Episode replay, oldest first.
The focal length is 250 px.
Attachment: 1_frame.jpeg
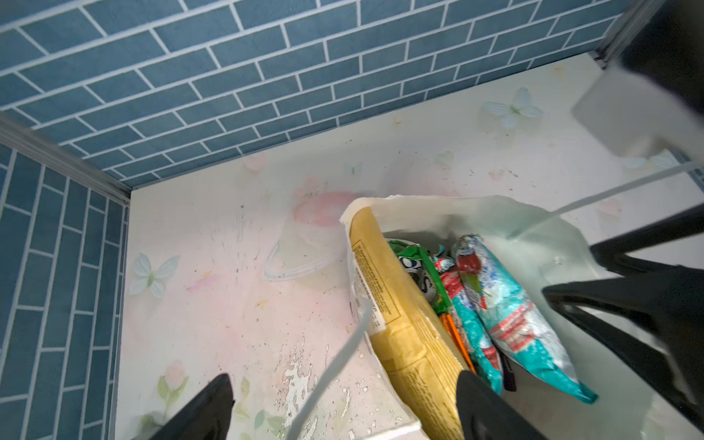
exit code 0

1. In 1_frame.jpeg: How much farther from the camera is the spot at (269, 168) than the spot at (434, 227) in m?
0.331 m
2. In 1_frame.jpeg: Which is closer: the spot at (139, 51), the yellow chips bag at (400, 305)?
The yellow chips bag at (400, 305)
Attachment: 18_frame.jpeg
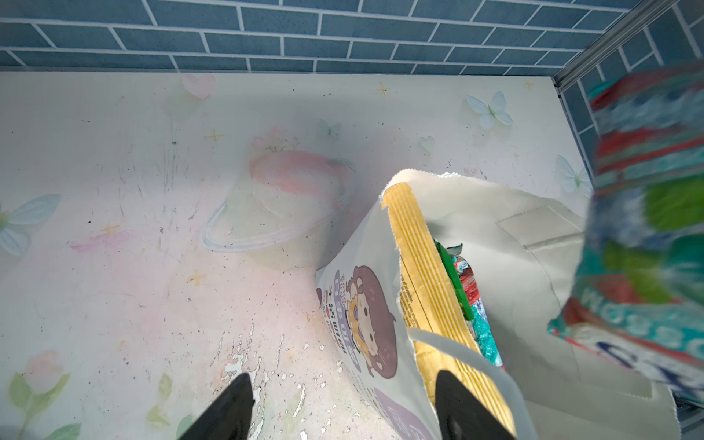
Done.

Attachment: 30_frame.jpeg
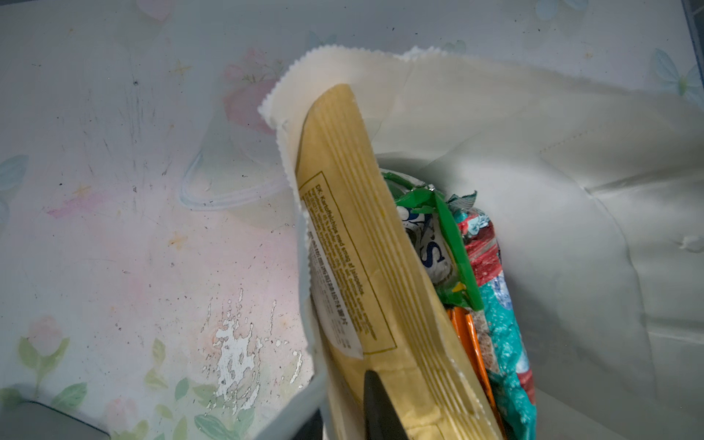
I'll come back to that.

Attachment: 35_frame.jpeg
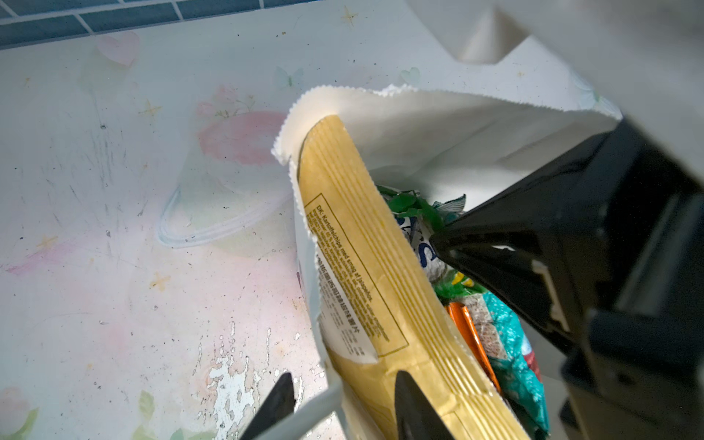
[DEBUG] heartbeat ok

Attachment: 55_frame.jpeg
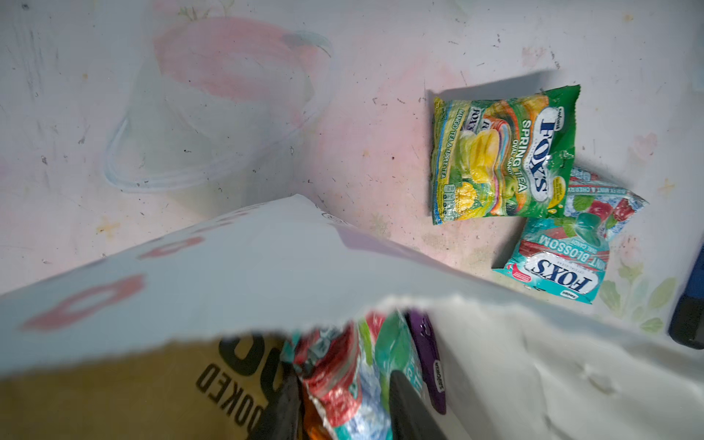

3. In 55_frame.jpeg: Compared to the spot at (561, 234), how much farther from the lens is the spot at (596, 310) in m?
0.063 m
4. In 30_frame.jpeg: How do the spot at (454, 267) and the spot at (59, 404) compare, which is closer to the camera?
The spot at (454, 267)
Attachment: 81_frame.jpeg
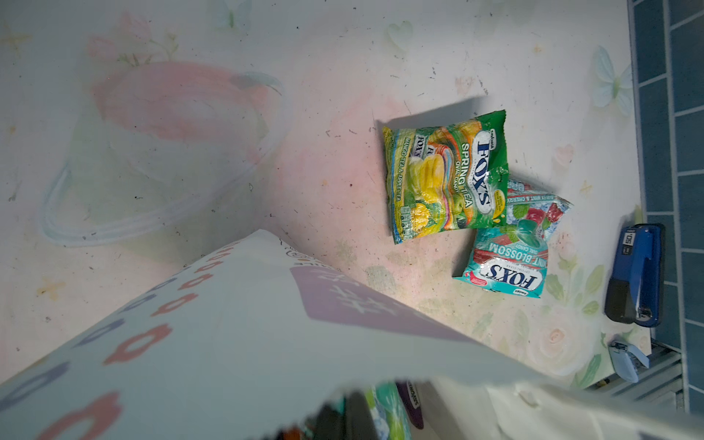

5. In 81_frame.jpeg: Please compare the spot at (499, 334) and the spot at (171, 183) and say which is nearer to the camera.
The spot at (171, 183)
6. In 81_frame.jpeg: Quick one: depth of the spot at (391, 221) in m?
0.319 m
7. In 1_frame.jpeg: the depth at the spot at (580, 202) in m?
0.462 m
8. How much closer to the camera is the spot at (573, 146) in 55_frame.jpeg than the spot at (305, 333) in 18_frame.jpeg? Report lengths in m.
0.116 m
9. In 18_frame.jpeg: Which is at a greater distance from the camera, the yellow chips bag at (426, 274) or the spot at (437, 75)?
The spot at (437, 75)
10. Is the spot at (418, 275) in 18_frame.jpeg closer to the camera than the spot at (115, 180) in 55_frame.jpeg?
Yes
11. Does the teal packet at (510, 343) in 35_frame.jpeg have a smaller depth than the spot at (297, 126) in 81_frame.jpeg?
Yes
